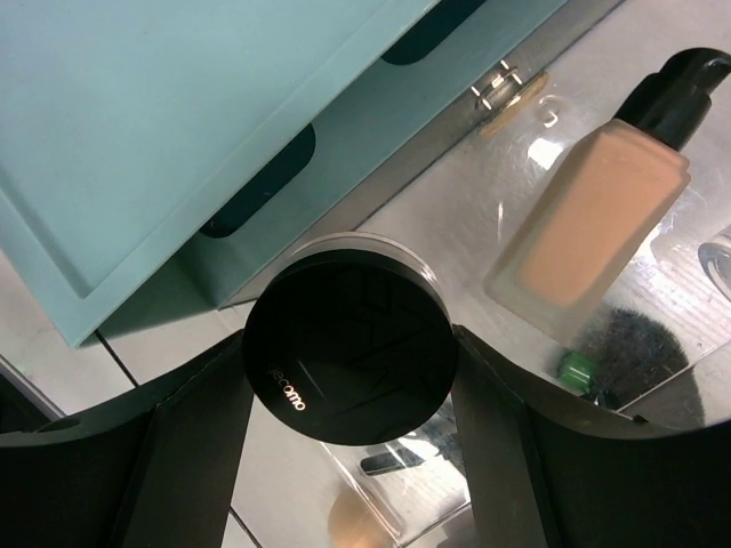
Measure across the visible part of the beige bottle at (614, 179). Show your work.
Actual span: about 3.4 cm
Endpoints: (573, 148), (662, 215)
Apparent span = sqrt((662 - 573)^2 + (215 - 148)^2) = 111 px
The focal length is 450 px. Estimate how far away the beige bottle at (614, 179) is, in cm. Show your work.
Depth = focal length * actual span / apparent span = 450 * 3.4 / 111 = 13.8 cm
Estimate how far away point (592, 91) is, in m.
0.241
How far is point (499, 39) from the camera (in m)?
0.169
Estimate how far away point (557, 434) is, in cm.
6.2
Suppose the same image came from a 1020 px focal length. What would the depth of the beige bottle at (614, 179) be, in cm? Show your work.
Depth = focal length * actual span / apparent span = 1020 * 3.4 / 111 = 31.2 cm
